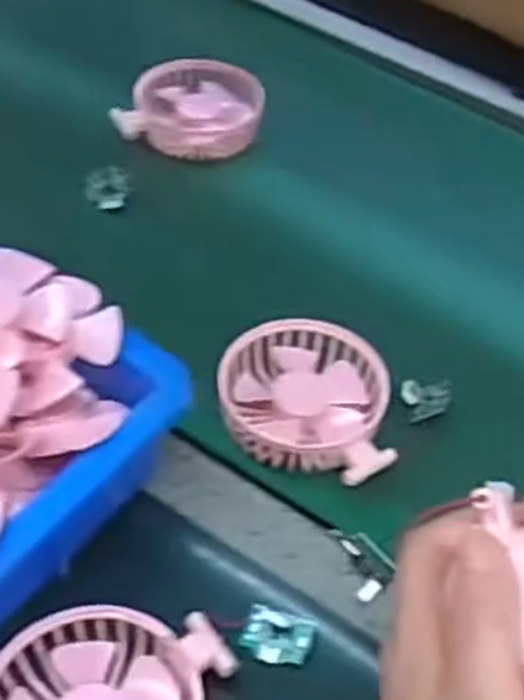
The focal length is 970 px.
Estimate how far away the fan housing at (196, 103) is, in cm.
70.1
